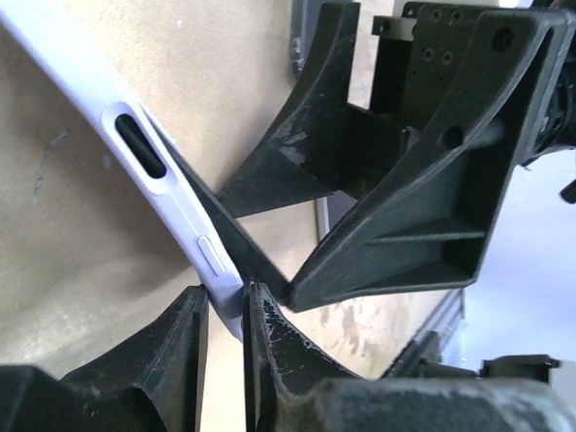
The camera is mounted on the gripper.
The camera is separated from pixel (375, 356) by 421 mm.
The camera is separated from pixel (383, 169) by 211 mm.
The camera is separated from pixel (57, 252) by 144 mm.
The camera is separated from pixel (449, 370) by 502 mm.
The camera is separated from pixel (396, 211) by 154 mm.
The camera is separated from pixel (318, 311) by 316 mm.
